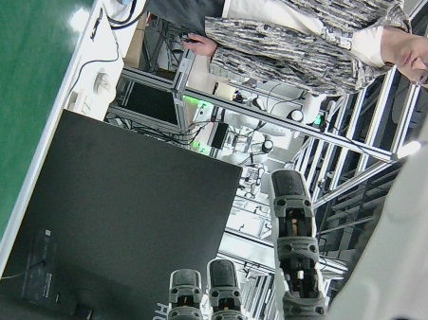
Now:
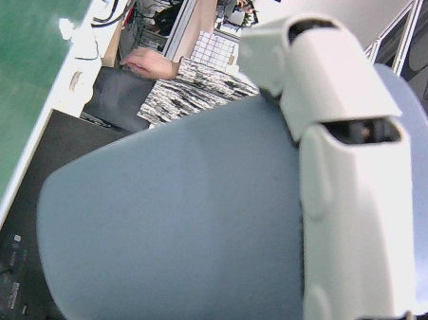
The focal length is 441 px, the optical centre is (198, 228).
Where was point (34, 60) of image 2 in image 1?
[40, 80]
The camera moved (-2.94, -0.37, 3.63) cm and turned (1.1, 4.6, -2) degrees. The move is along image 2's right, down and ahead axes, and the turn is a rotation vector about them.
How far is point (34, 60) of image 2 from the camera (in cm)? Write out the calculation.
Same point in image 1: (40, 80)
Lens distortion: small
With the camera's turn undone = (40, 80) rotated by (-1.1, -4.6, 2) degrees = (5, 79)
Parallax in x = 5 - 34 = -29 px
Pixels from centre = 5 - 198 = -193 px
Depth = (focal length * move right - pixels from centre * move ahead) / parallax = (441 * (-2.94) - (-193) * 3.63) / (-29) = (-1296.54 - (-700.59)) / (-29) = -595.95 / (-29) = 20.6 cm
